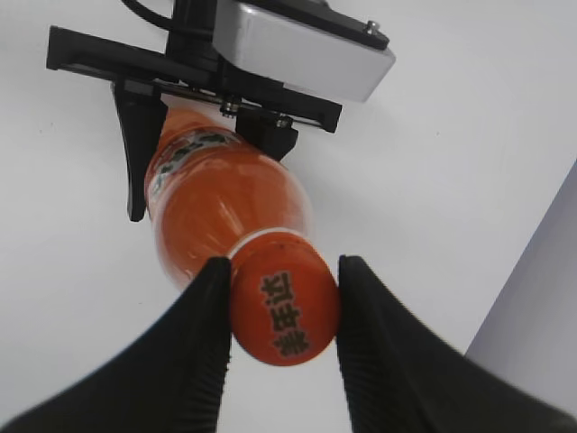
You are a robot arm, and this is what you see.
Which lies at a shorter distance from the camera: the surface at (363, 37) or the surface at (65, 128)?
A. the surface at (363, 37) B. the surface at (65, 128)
A
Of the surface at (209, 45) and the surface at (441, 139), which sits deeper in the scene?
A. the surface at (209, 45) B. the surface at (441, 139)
B
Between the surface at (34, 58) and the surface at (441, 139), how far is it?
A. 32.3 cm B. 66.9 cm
A
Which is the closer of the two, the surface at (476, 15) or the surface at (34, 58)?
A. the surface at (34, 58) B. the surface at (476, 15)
A
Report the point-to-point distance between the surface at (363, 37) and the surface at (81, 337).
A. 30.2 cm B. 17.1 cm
A
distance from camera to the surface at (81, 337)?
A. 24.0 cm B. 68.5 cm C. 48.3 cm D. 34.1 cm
D
